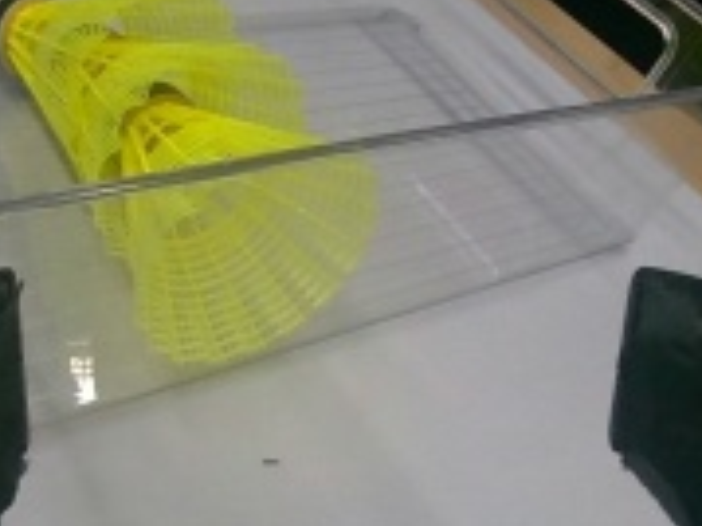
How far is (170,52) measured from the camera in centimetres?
21.2

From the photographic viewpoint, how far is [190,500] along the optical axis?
19.2 cm

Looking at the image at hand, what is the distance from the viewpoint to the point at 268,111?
21.7 cm

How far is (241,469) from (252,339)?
0.033m

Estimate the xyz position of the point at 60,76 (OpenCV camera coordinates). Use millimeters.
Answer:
(-78, -50, 223)

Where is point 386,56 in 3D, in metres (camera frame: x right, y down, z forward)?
(0.014, -0.087, 0.364)

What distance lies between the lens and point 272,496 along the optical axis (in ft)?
0.661

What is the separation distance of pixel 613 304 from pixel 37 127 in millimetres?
198

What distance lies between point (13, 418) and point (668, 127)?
217 millimetres

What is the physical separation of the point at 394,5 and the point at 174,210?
0.891 feet

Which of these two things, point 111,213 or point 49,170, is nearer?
point 111,213

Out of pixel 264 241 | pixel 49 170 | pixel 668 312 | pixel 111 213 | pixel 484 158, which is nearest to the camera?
pixel 668 312

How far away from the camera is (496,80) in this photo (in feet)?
1.248

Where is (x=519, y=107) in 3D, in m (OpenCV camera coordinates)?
(0.069, -0.065, 0.370)

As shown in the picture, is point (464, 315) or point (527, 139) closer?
point (527, 139)

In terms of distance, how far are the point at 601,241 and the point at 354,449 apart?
0.439 feet

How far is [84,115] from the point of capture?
0.215 metres

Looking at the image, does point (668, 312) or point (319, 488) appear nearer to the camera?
point (668, 312)

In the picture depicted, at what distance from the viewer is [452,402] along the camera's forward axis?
0.242 m

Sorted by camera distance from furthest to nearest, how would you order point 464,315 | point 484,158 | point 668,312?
point 464,315 > point 484,158 > point 668,312

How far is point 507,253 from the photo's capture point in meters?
0.267

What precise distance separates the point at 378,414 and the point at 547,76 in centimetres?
22.6

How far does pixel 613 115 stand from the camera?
22.6cm
